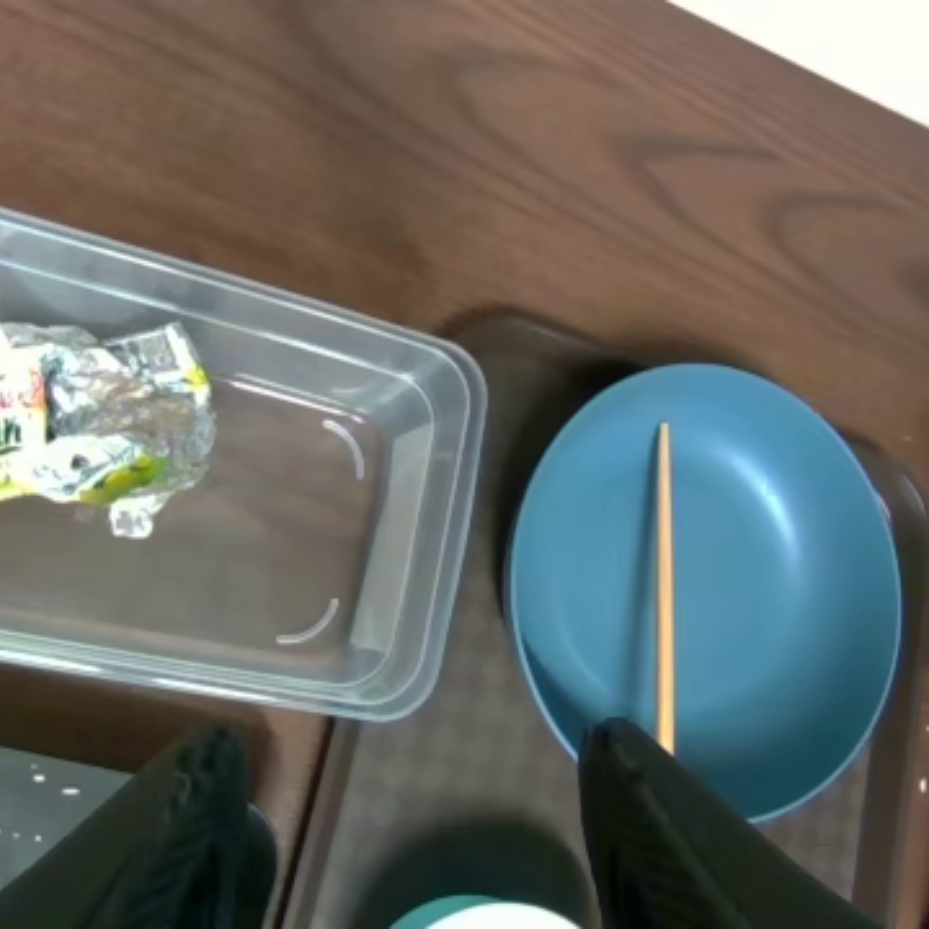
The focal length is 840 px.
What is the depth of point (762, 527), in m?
0.427
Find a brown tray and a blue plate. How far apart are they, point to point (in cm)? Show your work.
Brown tray: at (442, 816), depth ≈ 36.7 cm
Blue plate: at (788, 563), depth ≈ 42.3 cm
Offset in the image plane ≈ 20.6 cm
Depth offset = 42.3 - 36.7 = 5.6 cm
Distance = √(offset in the image plane² + depth offset²) = √(20.6² + 5.6²) = 21.3 cm
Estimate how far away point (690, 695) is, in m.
0.403
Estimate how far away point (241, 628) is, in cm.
35.6
